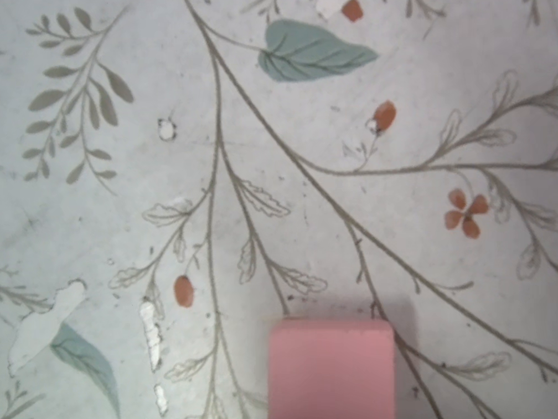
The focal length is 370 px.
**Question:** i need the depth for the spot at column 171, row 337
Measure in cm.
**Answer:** I'd estimate 11 centimeters.

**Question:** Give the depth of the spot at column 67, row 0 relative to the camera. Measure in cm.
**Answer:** About 13 centimeters from the camera.

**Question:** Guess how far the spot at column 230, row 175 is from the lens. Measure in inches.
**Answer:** Maybe 4 inches.

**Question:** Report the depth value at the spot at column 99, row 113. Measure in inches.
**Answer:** It's 5 inches away.

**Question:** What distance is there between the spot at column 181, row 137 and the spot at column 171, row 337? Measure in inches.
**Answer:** roughly 2 inches

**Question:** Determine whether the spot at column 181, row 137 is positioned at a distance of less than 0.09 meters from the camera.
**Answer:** no

